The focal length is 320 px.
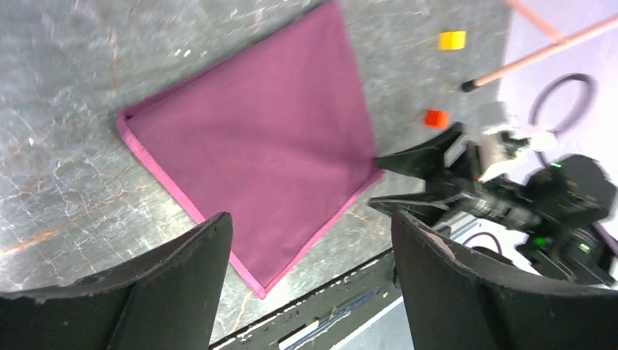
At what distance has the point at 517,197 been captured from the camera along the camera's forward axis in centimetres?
36.7

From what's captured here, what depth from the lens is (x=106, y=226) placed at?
0.240 metres

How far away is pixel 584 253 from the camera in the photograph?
13.88 inches

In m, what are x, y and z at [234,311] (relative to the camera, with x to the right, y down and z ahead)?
(-0.087, 0.149, 0.344)

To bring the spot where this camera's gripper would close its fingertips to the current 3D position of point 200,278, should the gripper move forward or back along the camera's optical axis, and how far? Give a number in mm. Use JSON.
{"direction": "back", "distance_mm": 43}

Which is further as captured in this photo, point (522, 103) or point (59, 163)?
point (522, 103)

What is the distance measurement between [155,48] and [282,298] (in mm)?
303

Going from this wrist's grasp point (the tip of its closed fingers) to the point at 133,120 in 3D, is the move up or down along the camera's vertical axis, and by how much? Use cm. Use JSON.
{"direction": "up", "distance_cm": 6.0}

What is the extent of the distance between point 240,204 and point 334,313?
25.7 cm

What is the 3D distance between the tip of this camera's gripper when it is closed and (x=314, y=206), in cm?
24.2

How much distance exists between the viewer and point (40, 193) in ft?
0.685

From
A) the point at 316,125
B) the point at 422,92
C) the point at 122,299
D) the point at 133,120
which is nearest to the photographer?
the point at 122,299

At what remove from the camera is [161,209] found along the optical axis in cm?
26.5

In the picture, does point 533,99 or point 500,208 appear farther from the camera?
point 533,99

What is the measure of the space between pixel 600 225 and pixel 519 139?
18.5 cm

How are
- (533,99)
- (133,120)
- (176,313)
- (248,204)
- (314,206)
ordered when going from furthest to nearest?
(533,99)
(314,206)
(248,204)
(133,120)
(176,313)

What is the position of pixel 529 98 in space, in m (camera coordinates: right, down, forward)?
(0.484, -0.173, 0.702)

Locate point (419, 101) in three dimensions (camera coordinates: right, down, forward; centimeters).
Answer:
(16.7, -11.8, 49.8)

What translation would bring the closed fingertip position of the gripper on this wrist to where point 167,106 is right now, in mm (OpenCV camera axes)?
(-115, -74, 100)

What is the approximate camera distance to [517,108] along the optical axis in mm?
722

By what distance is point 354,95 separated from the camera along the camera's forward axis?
0.391 metres

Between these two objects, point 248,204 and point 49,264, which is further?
point 248,204

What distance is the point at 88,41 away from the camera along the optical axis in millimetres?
207

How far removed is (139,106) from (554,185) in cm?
39.4

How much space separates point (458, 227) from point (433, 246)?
27.38 inches

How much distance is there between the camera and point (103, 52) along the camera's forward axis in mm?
214

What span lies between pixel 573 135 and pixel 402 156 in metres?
0.489
